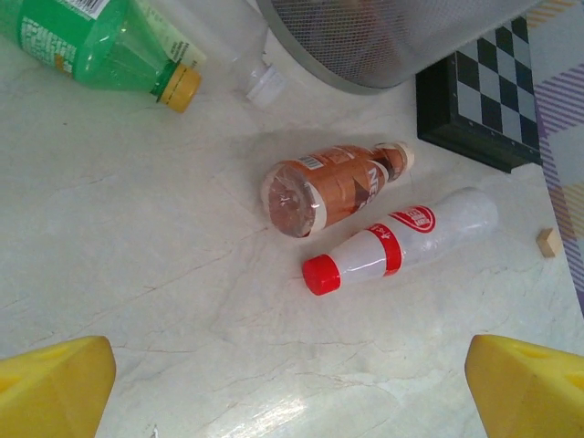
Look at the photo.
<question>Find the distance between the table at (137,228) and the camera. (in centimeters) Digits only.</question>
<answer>24.1</answer>
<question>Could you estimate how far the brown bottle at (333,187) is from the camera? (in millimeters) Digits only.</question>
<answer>247</answer>
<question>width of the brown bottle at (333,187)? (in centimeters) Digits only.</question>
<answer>5.3</answer>
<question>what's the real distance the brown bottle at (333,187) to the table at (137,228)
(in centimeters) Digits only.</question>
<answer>13.6</answer>
